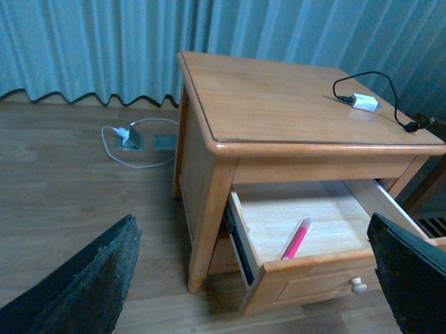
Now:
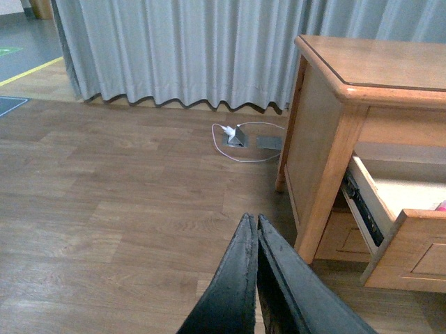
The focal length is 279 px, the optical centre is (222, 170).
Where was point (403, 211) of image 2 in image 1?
[263, 265]
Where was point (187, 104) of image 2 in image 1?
[70, 99]
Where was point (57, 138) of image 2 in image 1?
out of view
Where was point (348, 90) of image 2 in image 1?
[217, 146]
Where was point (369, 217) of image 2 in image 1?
[243, 255]
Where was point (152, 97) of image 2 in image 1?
[25, 90]
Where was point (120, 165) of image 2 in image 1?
out of view
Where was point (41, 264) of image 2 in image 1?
out of view
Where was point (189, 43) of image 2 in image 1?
[65, 30]
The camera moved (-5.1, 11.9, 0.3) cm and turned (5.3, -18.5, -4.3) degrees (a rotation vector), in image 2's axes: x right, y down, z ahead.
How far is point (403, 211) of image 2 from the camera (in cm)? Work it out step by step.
Same point in image 1: (263, 265)
Lens distortion: small
Without the rotation = (263, 265) rotated by (-5.3, 18.5, 4.3) degrees = (357, 314)
Parallax in y = 314 - 211 = 103 px
Pixels from centre = 314 - 170 = 144 px
Depth = (focal length * move down - pixels from centre * move ahead) / parallax = (279 * 11.9 - 144 * 0.3) / 103 = (3320.1 - 43.2) / 103 = 3276.9 / 103 = 31.8 cm
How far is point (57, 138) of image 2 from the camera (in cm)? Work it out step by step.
Same point in image 1: out of view, so can't triangulate
Estimated depth: about 124.1 cm
